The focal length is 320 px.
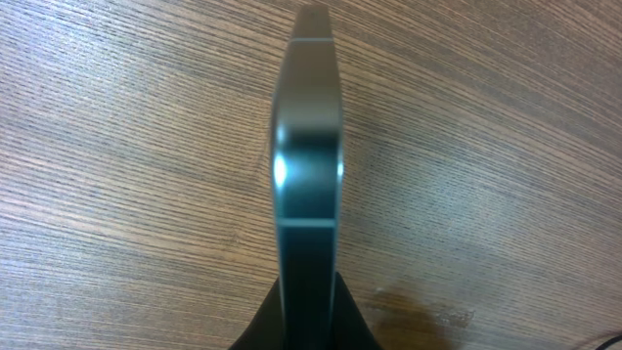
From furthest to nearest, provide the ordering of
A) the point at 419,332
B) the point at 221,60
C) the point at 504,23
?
the point at 419,332 > the point at 504,23 > the point at 221,60

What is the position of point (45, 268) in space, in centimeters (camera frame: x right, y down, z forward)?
(-14.4, 5.1, 17.0)

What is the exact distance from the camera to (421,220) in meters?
0.206

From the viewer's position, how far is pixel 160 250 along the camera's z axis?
0.589ft

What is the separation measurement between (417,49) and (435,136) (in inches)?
2.04

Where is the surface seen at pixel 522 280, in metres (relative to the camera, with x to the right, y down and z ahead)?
(0.161, 0.080, 0.238)

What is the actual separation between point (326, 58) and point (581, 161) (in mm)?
245

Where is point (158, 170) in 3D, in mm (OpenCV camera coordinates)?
(-81, -2, 168)

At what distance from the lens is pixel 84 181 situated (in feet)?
0.532

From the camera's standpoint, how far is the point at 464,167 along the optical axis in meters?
0.201

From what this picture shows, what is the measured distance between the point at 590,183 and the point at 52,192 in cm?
33.8

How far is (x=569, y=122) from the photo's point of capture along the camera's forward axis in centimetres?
20.7

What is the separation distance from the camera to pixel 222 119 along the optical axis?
16.7 centimetres

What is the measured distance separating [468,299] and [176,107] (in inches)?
9.28

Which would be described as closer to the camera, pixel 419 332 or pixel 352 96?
pixel 352 96

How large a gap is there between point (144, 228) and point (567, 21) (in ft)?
0.899

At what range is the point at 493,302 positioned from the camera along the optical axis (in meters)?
0.238

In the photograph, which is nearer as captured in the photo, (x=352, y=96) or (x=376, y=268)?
(x=352, y=96)

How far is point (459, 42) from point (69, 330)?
10.96 inches

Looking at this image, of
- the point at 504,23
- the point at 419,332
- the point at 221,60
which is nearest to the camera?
the point at 221,60

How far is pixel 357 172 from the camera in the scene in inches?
7.43

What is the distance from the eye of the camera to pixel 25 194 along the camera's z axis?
0.159 meters

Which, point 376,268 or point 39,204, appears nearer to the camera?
point 39,204
